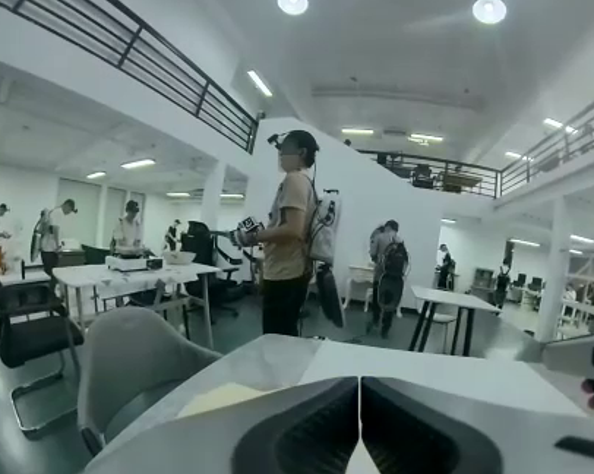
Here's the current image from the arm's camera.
[request] From where this photo was taken, how far away is the point at (341, 183)? I need it in metres.
[reply] 4.07 meters.
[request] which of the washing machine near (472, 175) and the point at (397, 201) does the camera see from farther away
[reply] The camera can't see the washing machine from here.
[request] How much distance separates the camera from the pants near (223, 397)? I need it in metres.
[reply] 0.38 meters.
[request] Does the point at (202, 154) lie beyond 5.2 meters of the camera? Yes or no?
[reply] No.
